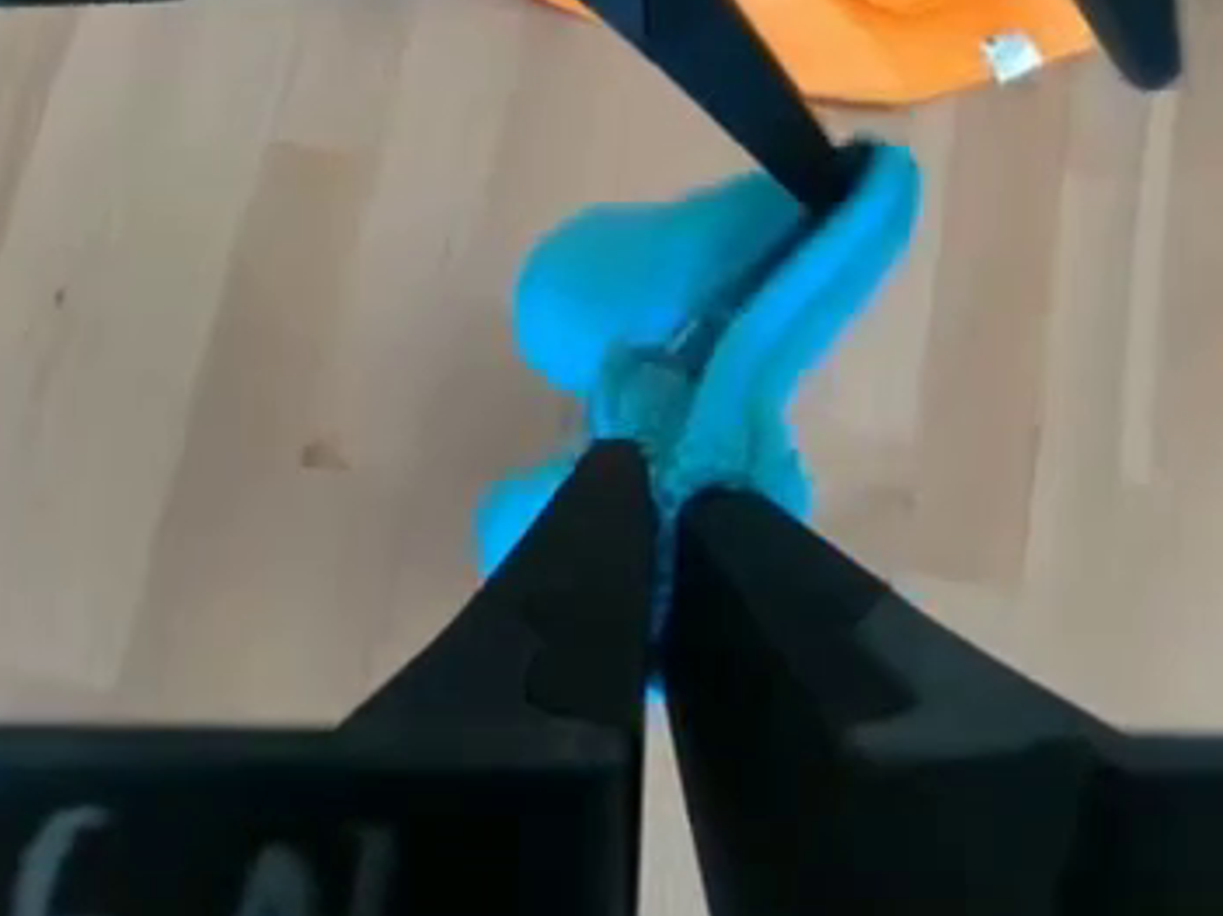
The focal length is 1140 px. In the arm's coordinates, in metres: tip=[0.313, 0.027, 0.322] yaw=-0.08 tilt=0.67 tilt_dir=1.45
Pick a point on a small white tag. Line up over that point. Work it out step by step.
Small white tag: at (1012, 53)
Where the gripper would land: (513, 638)
Gap right in the image ≈ 0.215 m
Gap up in the image ≈ 0.243 m
Image right, in the arm's axes = (cos(yaw), sin(yaw)) = (cos(-0.08), sin(-0.08)) = (0.997, -0.080)
Image up, in the arm's axes = (-sin(yaw), cos(yaw)) = (0.080, 0.997)
Move = gap right × image right + gap up × image up = 0.215 × (0.997, -0.080) + 0.243 × (0.080, 0.997) = (0.234, 0.225) m
New position = tip + move = (0.313, 0.027) + (0.234, 0.225) = (0.547, 0.252) m
Distance to move = √(0.234² + 0.225²) = 0.325 m
Lined up before the move (within 0.02 m)? 0.325 ≥ 0.02, so no
